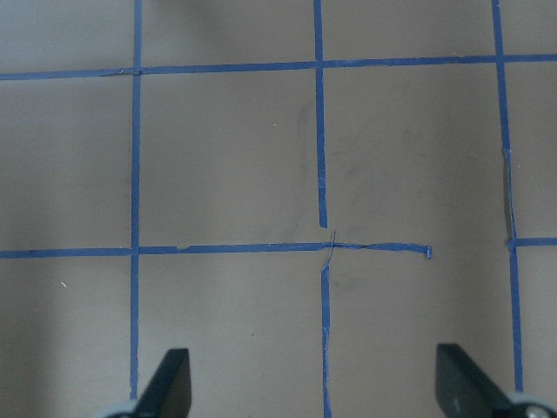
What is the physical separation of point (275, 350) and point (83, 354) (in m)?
0.247

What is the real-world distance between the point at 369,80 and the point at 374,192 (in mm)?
148

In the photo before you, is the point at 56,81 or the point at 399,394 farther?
the point at 56,81

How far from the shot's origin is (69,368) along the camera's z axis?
51.5cm

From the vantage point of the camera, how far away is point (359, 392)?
1.650 ft

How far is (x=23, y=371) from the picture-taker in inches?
20.35

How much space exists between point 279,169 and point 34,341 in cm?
38.7

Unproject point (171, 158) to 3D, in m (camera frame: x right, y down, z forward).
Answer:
(-0.142, -0.068, 0.530)

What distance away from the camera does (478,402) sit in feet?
0.372

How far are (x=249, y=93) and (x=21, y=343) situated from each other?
439mm

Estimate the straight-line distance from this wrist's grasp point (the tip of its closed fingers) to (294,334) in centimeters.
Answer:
36.3

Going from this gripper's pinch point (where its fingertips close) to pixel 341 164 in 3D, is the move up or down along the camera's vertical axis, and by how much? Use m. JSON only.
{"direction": "up", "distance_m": 0.118}

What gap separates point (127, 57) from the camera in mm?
540

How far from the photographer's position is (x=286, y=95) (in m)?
0.531

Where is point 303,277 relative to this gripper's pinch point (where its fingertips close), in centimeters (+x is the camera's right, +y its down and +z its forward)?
(1.8, 2.7, 35.5)

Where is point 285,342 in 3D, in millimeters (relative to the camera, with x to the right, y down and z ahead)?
(8, 167, 510)

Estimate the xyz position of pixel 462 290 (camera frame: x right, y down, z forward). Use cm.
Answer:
(23.0, 10.0, 50.8)

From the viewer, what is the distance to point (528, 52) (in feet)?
1.723

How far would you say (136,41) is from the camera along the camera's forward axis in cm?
54.2

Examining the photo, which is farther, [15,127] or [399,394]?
[15,127]

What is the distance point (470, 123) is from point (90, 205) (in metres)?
0.506

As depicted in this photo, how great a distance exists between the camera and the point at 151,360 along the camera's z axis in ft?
1.684

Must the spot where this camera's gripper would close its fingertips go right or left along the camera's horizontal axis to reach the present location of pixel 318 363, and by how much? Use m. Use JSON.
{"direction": "right", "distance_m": 0.036}

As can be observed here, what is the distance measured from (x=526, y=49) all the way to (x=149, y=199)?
531 mm
